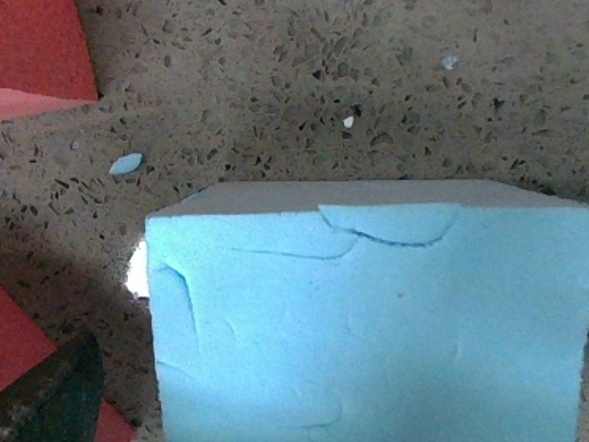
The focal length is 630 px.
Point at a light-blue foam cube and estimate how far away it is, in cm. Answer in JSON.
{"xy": [368, 340], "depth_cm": 8.8}
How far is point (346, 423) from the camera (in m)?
0.090
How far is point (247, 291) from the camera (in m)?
0.087
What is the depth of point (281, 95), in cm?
14.0
